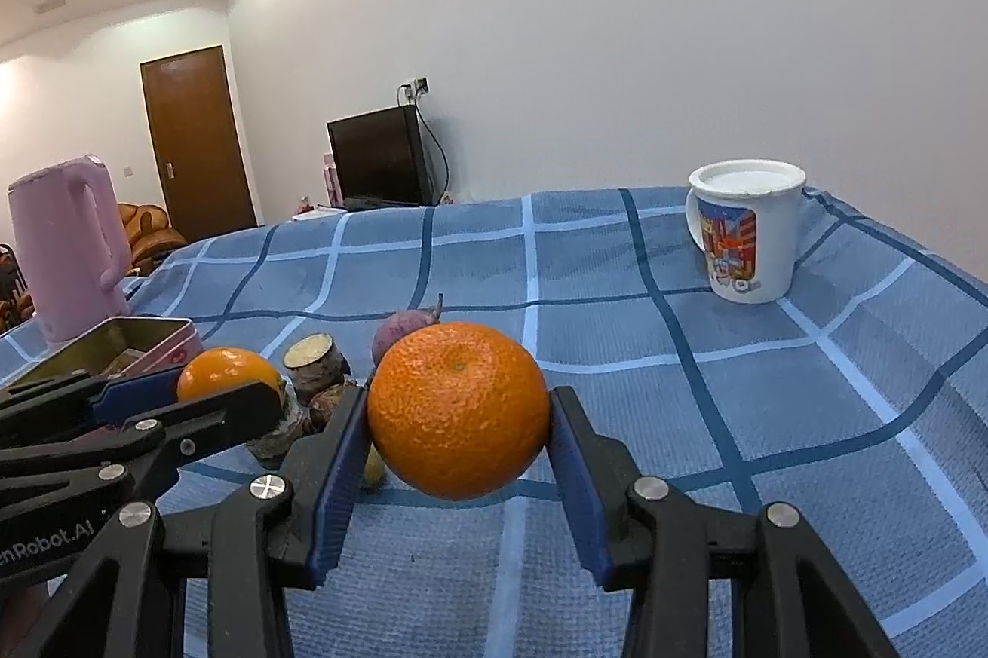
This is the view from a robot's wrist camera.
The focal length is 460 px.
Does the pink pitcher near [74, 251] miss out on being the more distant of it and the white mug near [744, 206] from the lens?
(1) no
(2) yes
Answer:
(1) no
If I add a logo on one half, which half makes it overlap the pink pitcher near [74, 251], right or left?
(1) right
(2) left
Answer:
(2) left
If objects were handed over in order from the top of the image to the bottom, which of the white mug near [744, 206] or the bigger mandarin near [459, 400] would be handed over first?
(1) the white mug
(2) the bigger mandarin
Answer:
(1) the white mug
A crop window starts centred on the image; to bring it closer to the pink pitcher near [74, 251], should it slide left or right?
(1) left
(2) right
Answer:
(1) left
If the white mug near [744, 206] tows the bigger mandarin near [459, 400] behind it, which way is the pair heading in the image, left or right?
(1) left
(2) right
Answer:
(2) right
